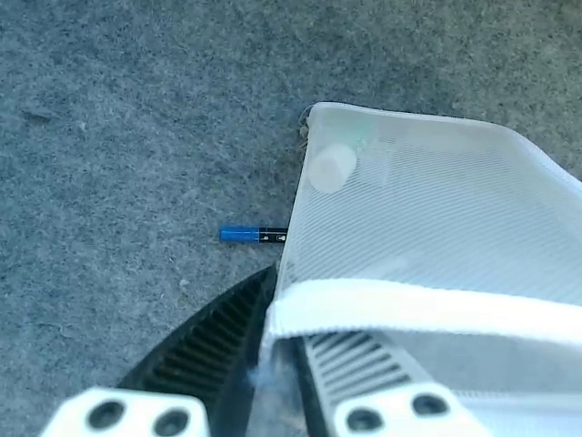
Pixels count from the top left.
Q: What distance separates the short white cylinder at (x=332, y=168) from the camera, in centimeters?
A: I'd estimate 25.4 cm.
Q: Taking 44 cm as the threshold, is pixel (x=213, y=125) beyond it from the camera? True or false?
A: false
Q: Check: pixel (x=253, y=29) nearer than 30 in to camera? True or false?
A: true
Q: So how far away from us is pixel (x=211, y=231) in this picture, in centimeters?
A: Pixel (x=211, y=231) sits about 26.4 cm away.
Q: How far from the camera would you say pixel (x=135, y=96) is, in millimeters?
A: Roughly 255 mm.
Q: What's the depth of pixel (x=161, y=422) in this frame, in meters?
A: It's about 0.072 m away.
